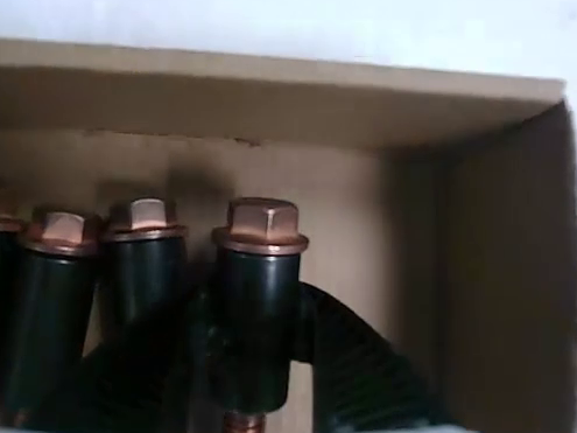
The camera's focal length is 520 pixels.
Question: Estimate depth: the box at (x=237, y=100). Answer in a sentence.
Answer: From the viewpoint of this photo, the box at (x=237, y=100) is 10.0cm away.

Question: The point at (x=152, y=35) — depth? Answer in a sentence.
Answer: Along the camera's viewing axis, the point at (x=152, y=35) is 13.6cm out.

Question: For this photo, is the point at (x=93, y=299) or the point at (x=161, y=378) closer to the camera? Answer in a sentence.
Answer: In the comparison between the point at (x=93, y=299) and the point at (x=161, y=378), the closer to the camera is the point at (x=161, y=378).

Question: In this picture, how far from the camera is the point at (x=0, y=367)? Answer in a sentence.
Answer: The distance between the lens and the point at (x=0, y=367) is 11.2cm.

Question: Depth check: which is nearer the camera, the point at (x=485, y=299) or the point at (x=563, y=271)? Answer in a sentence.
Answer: Looking at the point at (x=485, y=299) and the point at (x=563, y=271), the camera sits closer to the point at (x=563, y=271).

